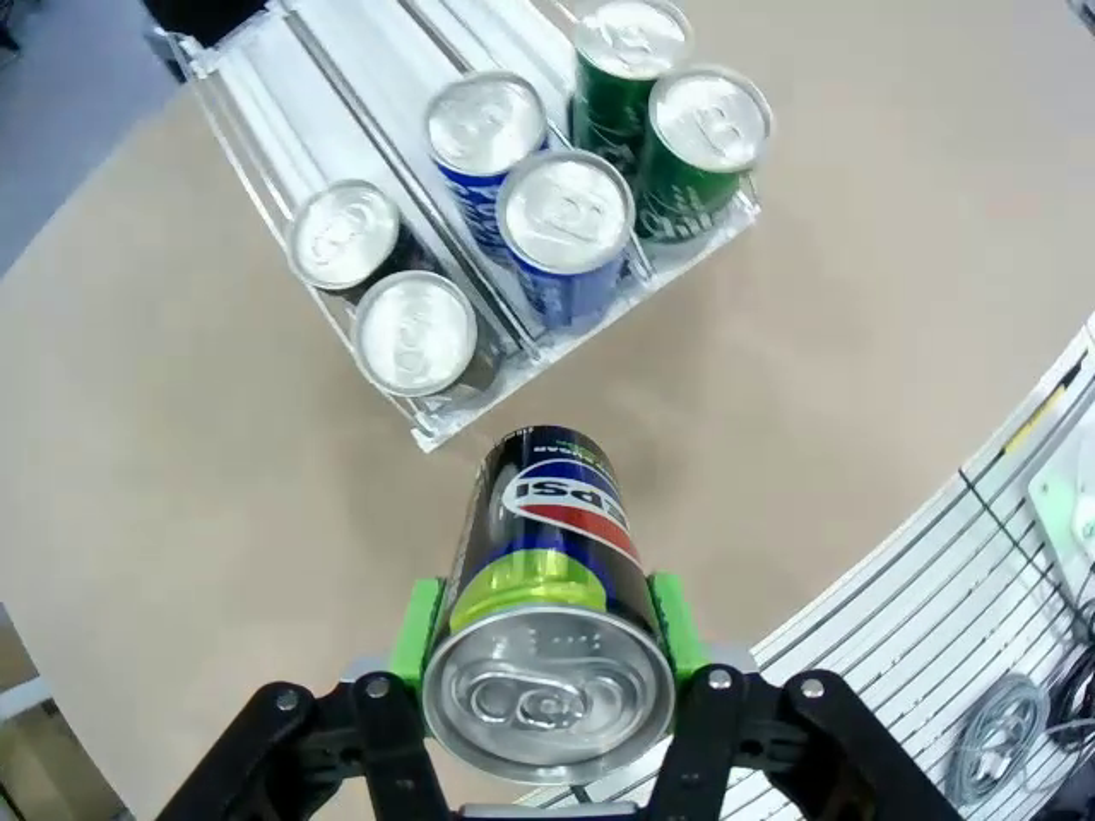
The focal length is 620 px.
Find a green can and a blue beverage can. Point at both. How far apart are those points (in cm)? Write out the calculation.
Green can: at (709, 115), depth ≈ 22.8 cm
Blue beverage can: at (565, 200), depth ≈ 22.7 cm
Difference across the image ≈ 7.3 cm
Depth difference = 22.8 - 22.7 = 0.1 cm
Total distance = √(difference across the image² + depth difference²) = √(7.3² + 0.1²) = 7.3 cm
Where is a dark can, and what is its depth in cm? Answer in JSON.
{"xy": [348, 240], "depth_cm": 24.9}
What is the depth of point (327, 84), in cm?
38.0
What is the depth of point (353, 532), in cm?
37.0
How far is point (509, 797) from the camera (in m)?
0.358
